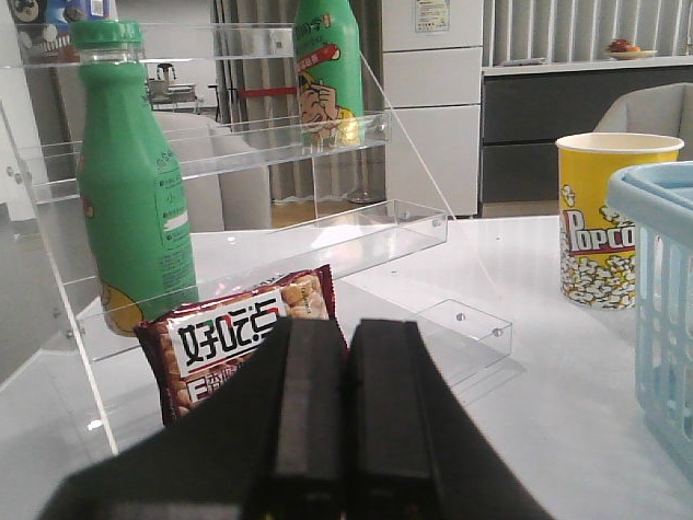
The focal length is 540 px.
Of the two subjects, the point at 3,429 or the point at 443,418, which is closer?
the point at 443,418

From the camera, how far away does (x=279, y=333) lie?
0.107 m

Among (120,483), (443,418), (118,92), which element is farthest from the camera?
(118,92)

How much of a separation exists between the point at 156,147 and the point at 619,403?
1.312 ft

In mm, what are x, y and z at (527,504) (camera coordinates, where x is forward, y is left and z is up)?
(68, -22, -30)

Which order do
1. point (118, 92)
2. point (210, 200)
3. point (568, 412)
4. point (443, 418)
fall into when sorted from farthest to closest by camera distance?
point (210, 200) → point (568, 412) → point (118, 92) → point (443, 418)

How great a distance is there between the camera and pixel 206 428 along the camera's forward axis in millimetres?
76

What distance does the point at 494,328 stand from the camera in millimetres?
555

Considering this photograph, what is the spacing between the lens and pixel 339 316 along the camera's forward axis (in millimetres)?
611

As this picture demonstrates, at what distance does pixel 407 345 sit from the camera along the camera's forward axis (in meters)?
0.104

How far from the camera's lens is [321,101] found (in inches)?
20.07

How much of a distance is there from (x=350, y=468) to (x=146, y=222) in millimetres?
309

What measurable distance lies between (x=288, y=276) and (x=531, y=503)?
332 millimetres

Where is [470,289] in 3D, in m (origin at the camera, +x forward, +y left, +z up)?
(0.660, -0.152, -0.036)

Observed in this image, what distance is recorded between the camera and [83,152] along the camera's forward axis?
34.2 centimetres

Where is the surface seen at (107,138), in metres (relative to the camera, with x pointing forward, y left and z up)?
(0.334, 0.149, 0.076)

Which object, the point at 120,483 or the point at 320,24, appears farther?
the point at 320,24

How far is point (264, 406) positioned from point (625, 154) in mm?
528

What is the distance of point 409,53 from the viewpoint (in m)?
3.132

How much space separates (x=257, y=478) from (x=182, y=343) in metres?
0.287

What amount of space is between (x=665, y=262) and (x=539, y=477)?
164 mm

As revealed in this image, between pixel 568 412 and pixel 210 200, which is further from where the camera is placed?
pixel 210 200

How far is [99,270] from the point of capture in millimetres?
365
